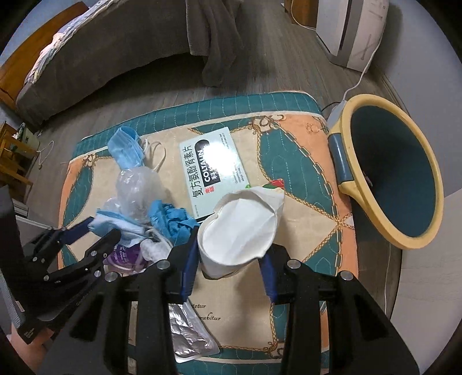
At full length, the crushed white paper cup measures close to 2.6 in.
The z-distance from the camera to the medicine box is 8.1 in.
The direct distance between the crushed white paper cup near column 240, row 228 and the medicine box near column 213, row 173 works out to 4.5 in.
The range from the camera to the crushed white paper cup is 4.0 in.
